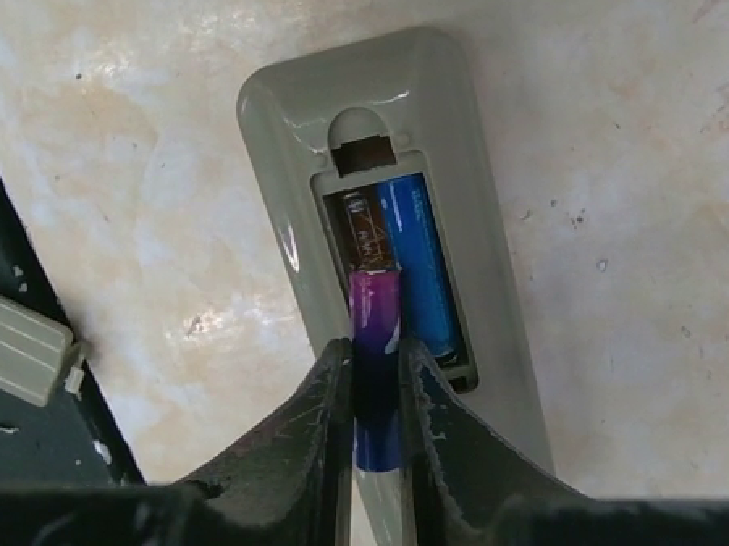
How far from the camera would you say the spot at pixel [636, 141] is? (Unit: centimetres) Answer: 15.6 centimetres from the camera.
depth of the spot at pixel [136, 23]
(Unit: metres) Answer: About 0.154 metres.
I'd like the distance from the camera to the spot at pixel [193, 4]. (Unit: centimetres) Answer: Close to 15.2 centimetres.
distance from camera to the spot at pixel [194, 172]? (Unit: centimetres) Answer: The depth is 16.6 centimetres.
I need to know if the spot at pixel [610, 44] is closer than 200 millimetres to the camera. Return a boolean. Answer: True
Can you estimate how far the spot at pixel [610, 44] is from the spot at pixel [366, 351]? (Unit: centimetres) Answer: It comes to 8.5 centimetres.
